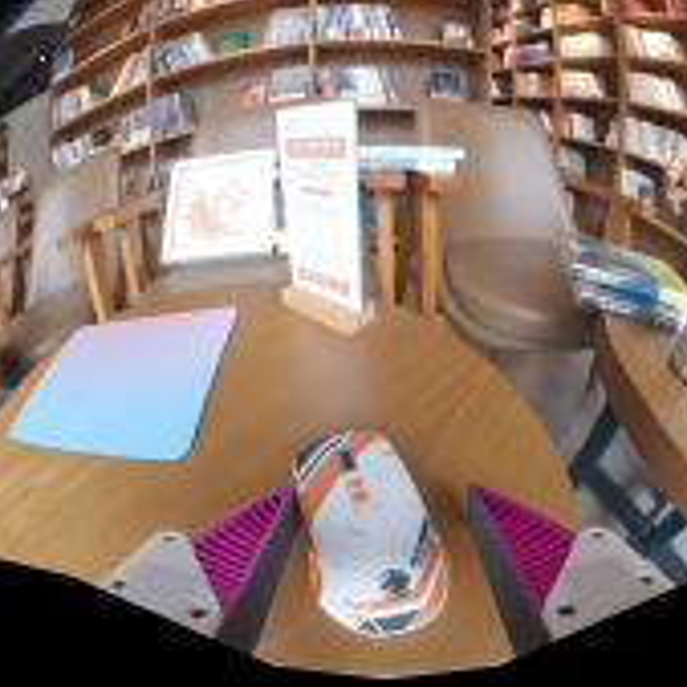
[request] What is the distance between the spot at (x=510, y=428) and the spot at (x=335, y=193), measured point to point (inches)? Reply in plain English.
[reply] Between the spot at (x=510, y=428) and the spot at (x=335, y=193), the distance is 9.3 in.
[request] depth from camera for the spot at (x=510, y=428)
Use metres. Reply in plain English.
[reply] The camera is separated from the spot at (x=510, y=428) by 0.231 m.
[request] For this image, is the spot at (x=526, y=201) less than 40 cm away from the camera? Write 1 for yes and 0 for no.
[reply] 0
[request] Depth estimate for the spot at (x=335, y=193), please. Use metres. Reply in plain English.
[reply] The spot at (x=335, y=193) sits 0.288 m from the camera.
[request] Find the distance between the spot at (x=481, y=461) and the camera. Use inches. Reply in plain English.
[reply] The spot at (x=481, y=461) appears at a camera distance of 8.3 in.
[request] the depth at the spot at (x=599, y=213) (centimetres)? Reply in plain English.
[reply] The spot at (x=599, y=213) is at a depth of 198.6 cm.
